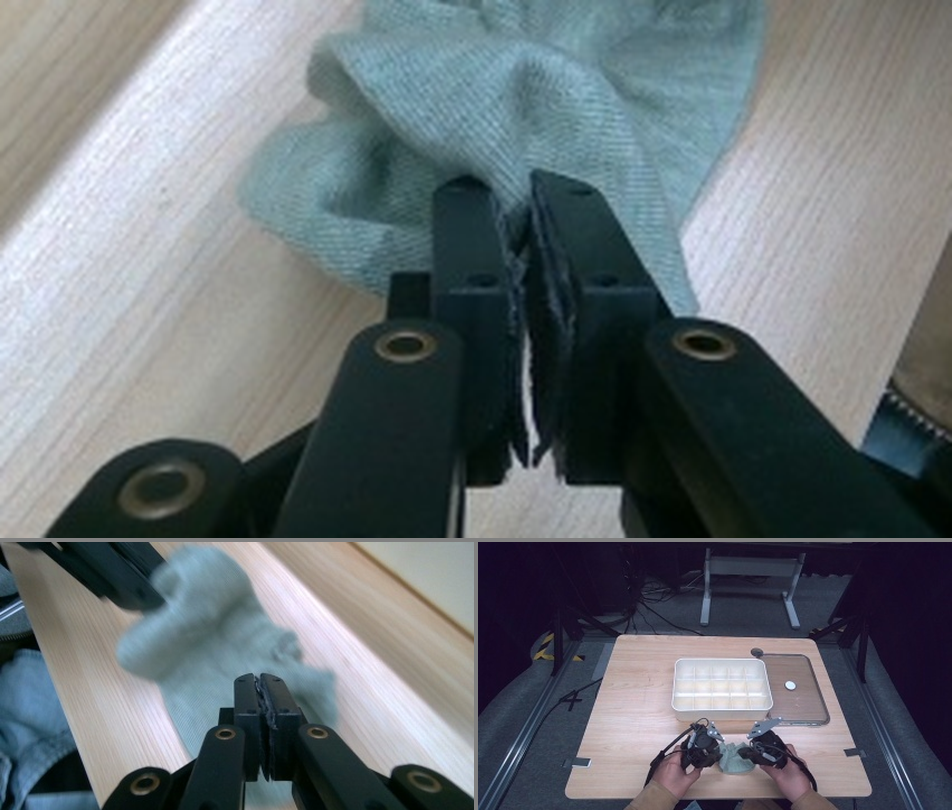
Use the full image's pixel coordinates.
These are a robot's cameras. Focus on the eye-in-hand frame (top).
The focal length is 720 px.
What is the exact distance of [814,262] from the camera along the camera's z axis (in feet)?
0.540

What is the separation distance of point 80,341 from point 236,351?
0.029 meters

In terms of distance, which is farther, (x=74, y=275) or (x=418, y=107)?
(x=74, y=275)

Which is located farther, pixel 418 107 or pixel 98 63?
pixel 98 63

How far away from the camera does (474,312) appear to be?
0.074 meters

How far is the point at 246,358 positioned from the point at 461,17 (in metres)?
0.080

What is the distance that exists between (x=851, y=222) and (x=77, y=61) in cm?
17.5

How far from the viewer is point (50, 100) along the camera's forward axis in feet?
0.471

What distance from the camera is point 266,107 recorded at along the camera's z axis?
0.151m

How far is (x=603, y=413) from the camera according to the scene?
7.7 centimetres

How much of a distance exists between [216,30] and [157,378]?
74 millimetres

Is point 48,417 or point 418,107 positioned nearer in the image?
point 418,107

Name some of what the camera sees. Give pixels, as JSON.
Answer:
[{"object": "knit fabric", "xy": [536, 80]}]

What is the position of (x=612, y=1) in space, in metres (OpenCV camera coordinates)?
(0.028, -0.054, 0.144)

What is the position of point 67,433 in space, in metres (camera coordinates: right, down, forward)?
(-0.077, 0.031, 0.133)

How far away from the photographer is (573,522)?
146mm

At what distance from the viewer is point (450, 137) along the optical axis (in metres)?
0.090

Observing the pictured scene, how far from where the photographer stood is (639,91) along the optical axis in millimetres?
155
